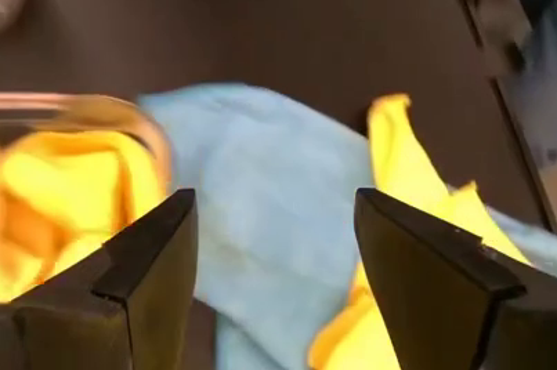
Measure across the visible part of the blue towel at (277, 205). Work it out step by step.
Real span ~ 16.6 cm
Edges: (242, 85), (315, 335)
Span in pixels = sqrt((315 - 242)**2 + (335 - 85)**2) = 260 px
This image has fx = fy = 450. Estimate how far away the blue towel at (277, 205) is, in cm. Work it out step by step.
Distance = focal length * real span / span in pixels = 450 * 16.6 / 260 = 28.7 cm
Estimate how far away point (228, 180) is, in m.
0.289
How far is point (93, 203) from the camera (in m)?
0.214
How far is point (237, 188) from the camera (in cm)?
28.9
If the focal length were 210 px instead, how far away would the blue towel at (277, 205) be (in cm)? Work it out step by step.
Distance = focal length * real span / span in pixels = 210 * 16.6 / 260 = 13.4 cm
